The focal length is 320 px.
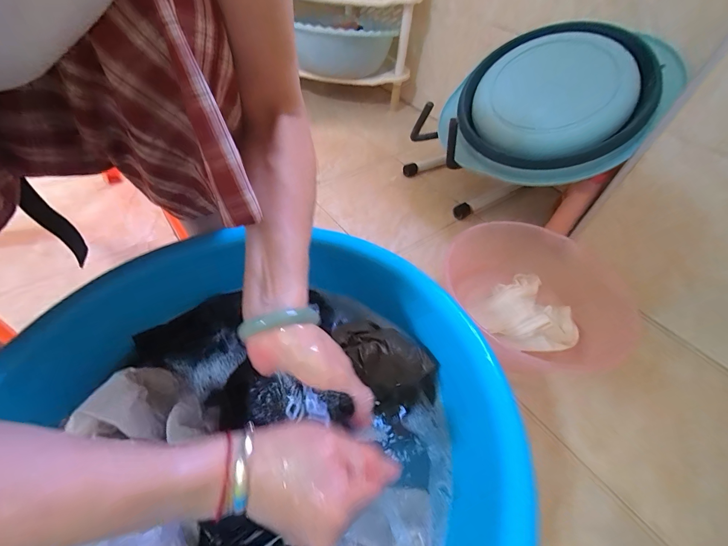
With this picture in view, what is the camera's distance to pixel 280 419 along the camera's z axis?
0.259m

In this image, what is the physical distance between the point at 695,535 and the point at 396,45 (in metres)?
1.201

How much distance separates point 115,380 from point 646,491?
0.663m

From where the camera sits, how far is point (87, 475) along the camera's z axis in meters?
0.184

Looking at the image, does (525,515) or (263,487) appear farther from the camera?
(525,515)

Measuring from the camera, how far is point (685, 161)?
1.744ft

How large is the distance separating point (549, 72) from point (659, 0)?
0.228m

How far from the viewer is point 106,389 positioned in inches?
12.86

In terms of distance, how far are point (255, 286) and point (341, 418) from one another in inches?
5.13

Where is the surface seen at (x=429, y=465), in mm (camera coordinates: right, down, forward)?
(73, 214, 359)

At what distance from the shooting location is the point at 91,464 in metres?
0.189

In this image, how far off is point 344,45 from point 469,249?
0.839 m

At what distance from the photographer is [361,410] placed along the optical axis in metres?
0.266

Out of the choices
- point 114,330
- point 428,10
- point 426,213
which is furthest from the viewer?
point 428,10

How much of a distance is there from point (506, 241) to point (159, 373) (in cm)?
62.9

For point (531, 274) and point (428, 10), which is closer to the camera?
point (531, 274)

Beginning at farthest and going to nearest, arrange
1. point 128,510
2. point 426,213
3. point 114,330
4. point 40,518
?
1. point 426,213
2. point 114,330
3. point 128,510
4. point 40,518

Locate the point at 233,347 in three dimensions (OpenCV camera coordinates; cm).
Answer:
(-17.2, 9.9, 42.5)

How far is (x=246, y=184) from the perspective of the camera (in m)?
0.244

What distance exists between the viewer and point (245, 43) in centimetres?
25.0

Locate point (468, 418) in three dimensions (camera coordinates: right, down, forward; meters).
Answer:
(0.113, 0.157, 0.347)

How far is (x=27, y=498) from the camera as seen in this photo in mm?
167

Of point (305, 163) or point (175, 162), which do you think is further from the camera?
point (305, 163)
